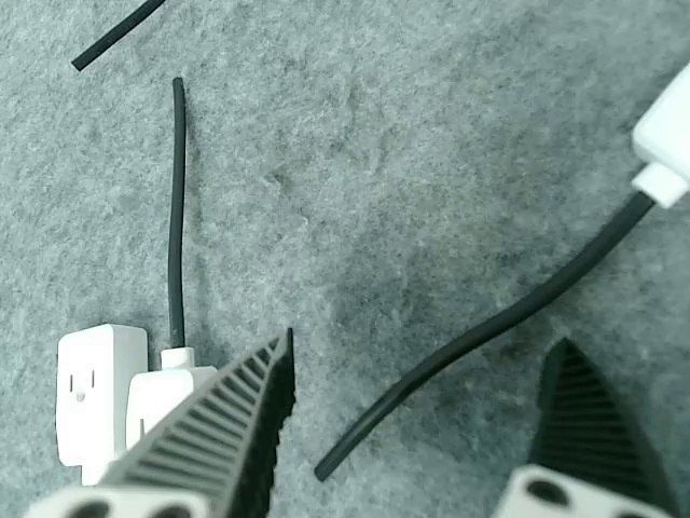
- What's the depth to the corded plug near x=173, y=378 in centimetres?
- around 14.2 cm
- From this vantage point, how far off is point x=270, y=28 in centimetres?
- around 17.8 cm
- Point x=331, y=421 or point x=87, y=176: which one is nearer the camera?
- point x=331, y=421
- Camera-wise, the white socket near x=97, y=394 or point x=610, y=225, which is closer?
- point x=610, y=225
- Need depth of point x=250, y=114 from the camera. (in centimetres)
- around 17.4 cm
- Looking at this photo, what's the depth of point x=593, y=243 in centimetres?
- around 12.2 cm
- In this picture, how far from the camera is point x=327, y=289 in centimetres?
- around 15.1 cm
